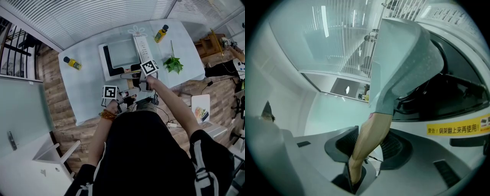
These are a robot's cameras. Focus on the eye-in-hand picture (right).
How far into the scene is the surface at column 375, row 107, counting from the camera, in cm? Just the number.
7.2
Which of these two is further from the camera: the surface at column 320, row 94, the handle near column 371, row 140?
surface at column 320, row 94
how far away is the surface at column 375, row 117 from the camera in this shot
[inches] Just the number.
2.8
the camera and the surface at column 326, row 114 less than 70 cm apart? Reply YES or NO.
NO
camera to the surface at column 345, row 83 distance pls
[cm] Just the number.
195.1
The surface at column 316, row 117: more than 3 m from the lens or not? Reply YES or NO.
NO
